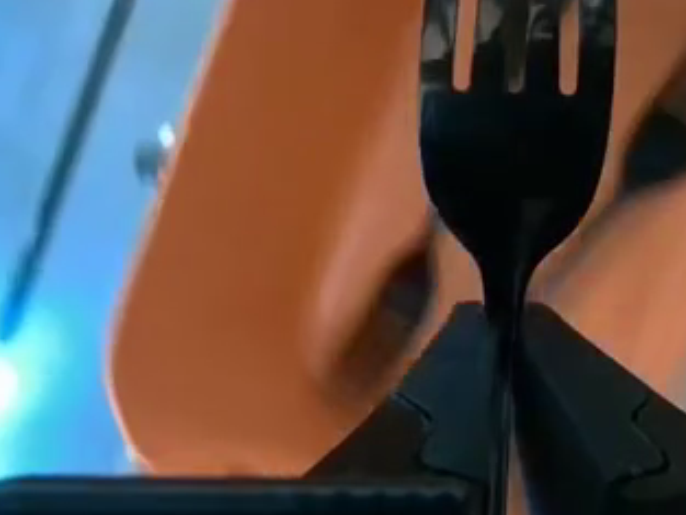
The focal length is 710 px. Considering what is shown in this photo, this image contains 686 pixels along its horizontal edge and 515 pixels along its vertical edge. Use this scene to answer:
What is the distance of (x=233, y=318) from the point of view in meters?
0.24

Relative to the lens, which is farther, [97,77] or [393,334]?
[97,77]

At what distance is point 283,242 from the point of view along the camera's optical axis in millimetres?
251

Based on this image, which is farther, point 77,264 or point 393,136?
point 77,264

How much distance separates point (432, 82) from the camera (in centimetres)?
9.6

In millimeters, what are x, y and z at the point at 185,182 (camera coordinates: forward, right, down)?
(216, -46, -22)

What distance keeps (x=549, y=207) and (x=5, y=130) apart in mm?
2121

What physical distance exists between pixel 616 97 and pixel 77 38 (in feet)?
5.98

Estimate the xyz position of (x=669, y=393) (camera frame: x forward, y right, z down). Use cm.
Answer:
(20.3, 9.8, 4.1)

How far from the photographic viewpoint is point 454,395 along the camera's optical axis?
0.07m

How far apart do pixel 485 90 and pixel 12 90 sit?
2.11 meters

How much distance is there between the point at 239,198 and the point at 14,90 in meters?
1.96

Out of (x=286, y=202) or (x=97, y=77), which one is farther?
(x=97, y=77)

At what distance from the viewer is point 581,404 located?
70 millimetres

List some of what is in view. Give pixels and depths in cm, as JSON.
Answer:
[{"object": "dark fork", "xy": [516, 55], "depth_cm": 9.2}, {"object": "red bin", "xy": [283, 231], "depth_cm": 24.9}]

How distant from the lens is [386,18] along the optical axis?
23.6 centimetres

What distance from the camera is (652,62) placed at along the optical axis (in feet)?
0.66

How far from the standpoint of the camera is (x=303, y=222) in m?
0.25
